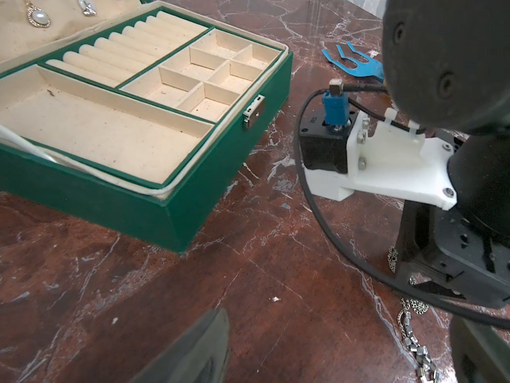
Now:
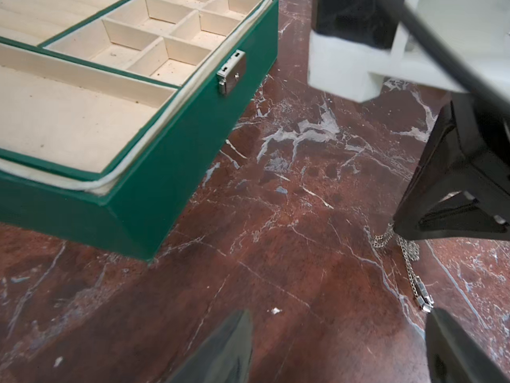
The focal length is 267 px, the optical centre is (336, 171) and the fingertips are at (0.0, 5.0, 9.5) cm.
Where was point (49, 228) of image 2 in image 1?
[112, 222]
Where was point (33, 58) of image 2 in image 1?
[111, 96]
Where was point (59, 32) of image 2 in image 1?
[129, 77]
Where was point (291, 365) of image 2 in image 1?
[285, 340]
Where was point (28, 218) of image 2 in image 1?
[99, 214]
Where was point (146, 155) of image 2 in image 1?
[192, 173]
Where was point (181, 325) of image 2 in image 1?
[204, 303]
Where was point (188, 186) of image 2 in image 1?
[214, 198]
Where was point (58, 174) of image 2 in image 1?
[132, 182]
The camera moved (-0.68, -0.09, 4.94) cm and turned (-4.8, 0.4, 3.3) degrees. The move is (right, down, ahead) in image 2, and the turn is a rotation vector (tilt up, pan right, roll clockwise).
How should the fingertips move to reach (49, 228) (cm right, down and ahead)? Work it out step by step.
In image 1: (112, 222)
Lens distortion: small
Without the rotation = (112, 222) rotated by (4.8, -0.4, -3.3) degrees = (115, 212)
Shift in x = 115 − 49 = 66 px
Pixels from centre = 115 − 336 = -221 px
Depth = (focal length × move right − pixels from centre × move ahead) ÷ shift = (267 × (-0.68) − (-221) × 4.94) ÷ 66 = (-181.56 − (-1091.74)) ÷ 66 = 910.18 ÷ 66 = 13.8 cm
Right of the camera ≈ -14.9 cm
Down from the camera ≈ 2.8 cm
Offset = (right, down, depth) − fingertips = (-14.9, 2.8, 13.8) − (0.0, 5.0, 9.5) = (-14.9, -2.2, 4.3) cm
Is that point where the fingertips would close? no
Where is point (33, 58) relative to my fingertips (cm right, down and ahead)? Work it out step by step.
In image 1: (111, 96)
Lens distortion: small
Without the rotation = (111, 96) rotated by (4.8, -0.4, -3.3) degrees = (97, 84)
Shift in x = 97 − 33 = 64 px
Pixels from centre = 97 − 336 = -239 px
Depth = (focal length × move right − pixels from centre × move ahead) ÷ shift = (267 × (-0.68) − (-239) × 4.94) ÷ 64 = (-181.56 − (-1180.66)) ÷ 64 = 999.1 ÷ 64 = 15.6 cm
Right of the camera ≈ -17.8 cm
Down from the camera ≈ -6.2 cm
Offset = (right, down, depth) − fingertips = (-17.8, -6.2, 15.6) − (0.0, 5.0, 9.5) = (-17.8, -11.2, 6.1) cm
Is that point where the fingertips would close? no
